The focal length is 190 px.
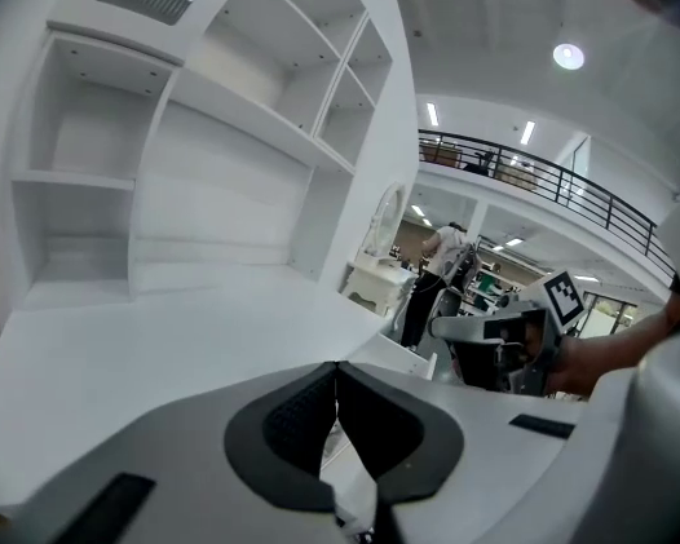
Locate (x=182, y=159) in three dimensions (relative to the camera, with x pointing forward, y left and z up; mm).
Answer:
(453, 486, 348)

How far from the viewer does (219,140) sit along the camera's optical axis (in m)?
0.513

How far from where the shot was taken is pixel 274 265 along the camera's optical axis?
92.1 centimetres

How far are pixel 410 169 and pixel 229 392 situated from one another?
2.453m

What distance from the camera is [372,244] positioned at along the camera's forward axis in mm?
1773

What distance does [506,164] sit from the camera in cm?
299.8

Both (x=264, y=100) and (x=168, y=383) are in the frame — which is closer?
(x=168, y=383)

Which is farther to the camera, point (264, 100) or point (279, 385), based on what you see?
point (264, 100)

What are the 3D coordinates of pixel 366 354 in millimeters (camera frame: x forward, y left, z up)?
(712, -101, -315)

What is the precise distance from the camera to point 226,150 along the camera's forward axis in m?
0.552

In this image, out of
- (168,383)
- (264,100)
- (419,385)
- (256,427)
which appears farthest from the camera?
(264,100)

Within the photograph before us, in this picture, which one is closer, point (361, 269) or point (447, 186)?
point (361, 269)

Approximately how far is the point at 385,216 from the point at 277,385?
7.133 ft

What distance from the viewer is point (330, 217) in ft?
2.839

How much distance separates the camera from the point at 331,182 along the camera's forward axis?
850 millimetres

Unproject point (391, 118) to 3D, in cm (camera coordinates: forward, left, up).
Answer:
(126.4, -40.6, 119.6)

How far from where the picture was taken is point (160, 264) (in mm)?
491

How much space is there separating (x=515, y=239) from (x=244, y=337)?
6.330 metres

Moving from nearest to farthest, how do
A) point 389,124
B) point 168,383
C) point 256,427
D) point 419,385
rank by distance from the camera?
point 256,427 → point 419,385 → point 168,383 → point 389,124

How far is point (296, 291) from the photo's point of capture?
2.366ft

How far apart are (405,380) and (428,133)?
5.332 m

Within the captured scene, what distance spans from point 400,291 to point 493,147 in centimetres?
428.7

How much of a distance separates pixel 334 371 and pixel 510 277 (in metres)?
6.454
